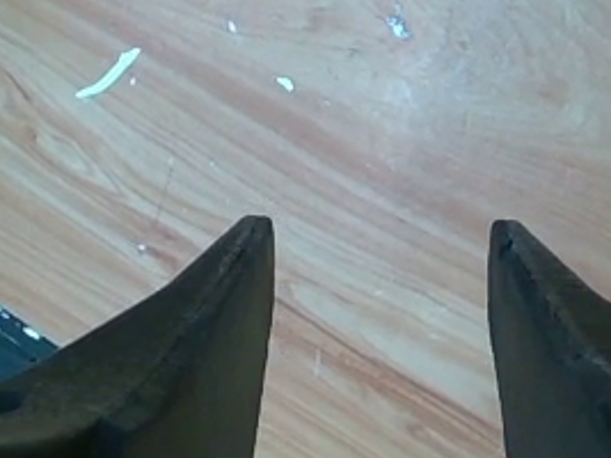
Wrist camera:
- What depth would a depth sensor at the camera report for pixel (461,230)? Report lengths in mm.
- About 264 millimeters from the camera.
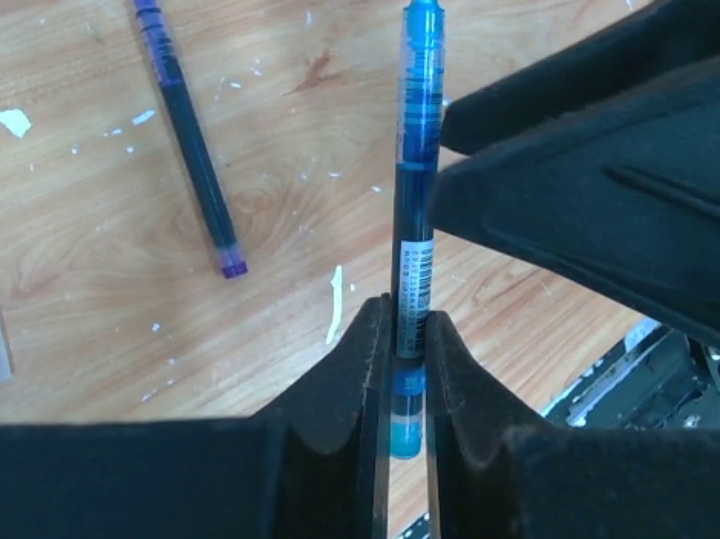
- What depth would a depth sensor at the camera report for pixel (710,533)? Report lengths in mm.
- About 30 millimeters from the camera.
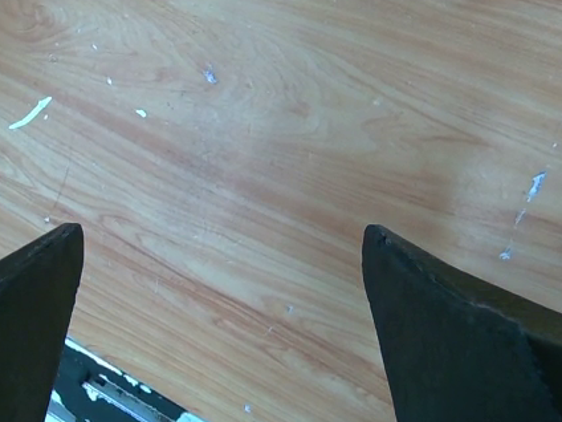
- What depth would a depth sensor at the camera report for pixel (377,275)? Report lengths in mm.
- About 141 millimeters from the camera.
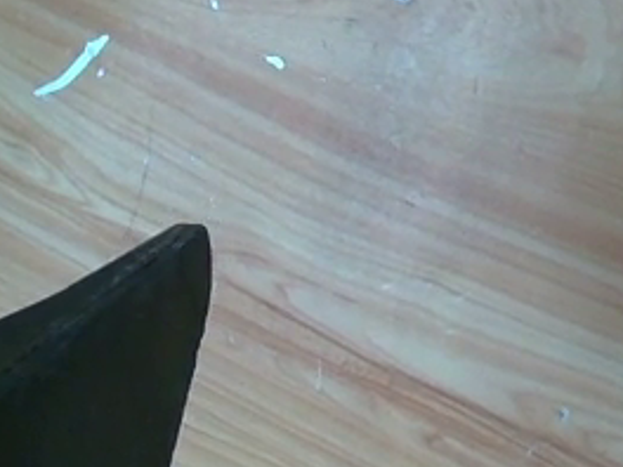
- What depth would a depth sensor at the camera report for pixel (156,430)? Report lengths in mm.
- About 133 millimeters from the camera.
